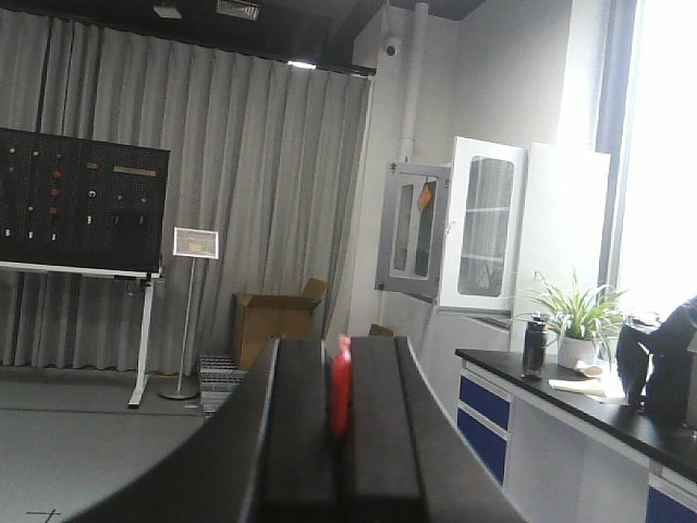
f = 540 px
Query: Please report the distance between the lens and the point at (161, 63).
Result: around 391.4 centimetres
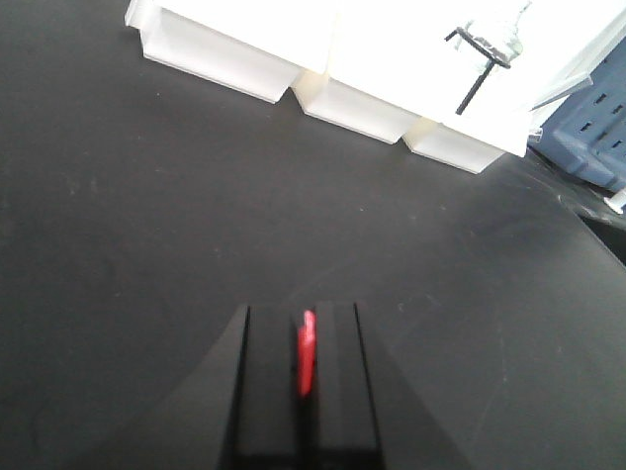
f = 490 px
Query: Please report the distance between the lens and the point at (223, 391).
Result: around 8.0 centimetres
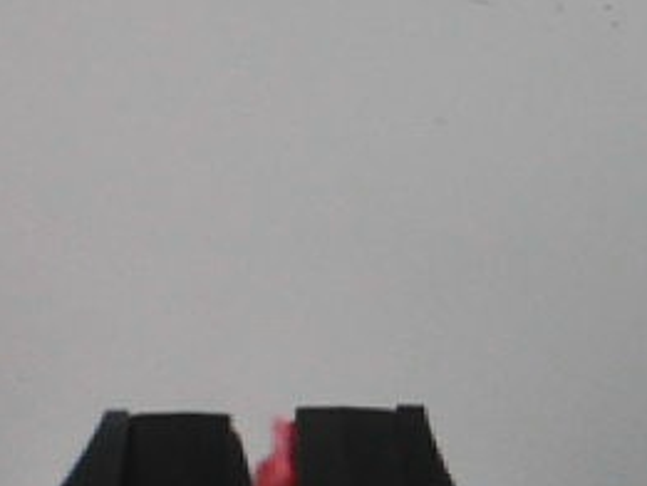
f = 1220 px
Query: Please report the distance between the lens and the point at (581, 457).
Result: around 121.3 centimetres
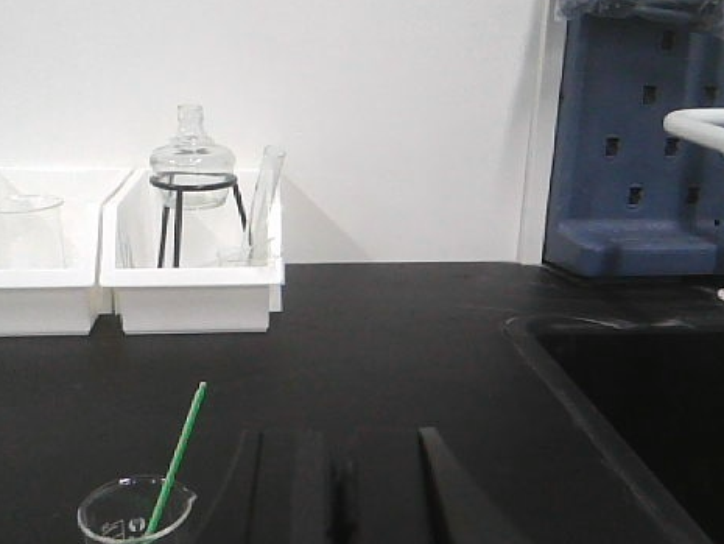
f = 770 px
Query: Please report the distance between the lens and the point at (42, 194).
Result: around 80.1 centimetres
